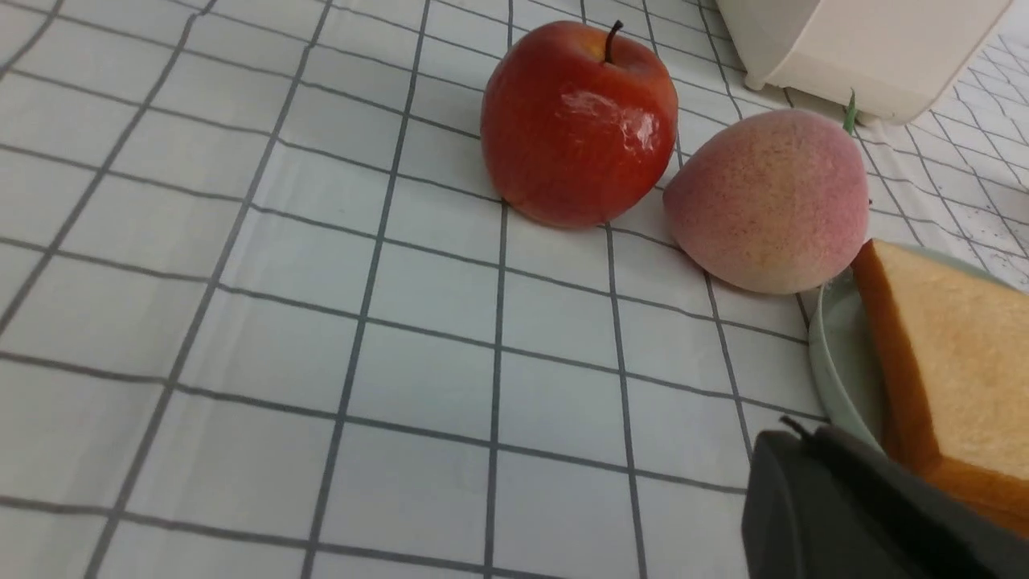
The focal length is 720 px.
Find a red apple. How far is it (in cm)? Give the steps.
Location: (580, 101)
Opposite edges: (481, 124), (675, 124)
Span in the image = 675 − 481 = 194 px
Real span ≈ 7.2 cm
Depth = focal length × real span ÷ span in the image = 720 × 7.2 ÷ 194 = 26.7 cm
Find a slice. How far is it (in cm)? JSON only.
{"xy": [949, 320], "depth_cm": 29.6}
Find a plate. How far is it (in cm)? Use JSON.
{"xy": [845, 360], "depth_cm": 29.2}
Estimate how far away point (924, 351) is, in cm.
27.4
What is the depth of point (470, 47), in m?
0.37
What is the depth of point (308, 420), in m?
0.20
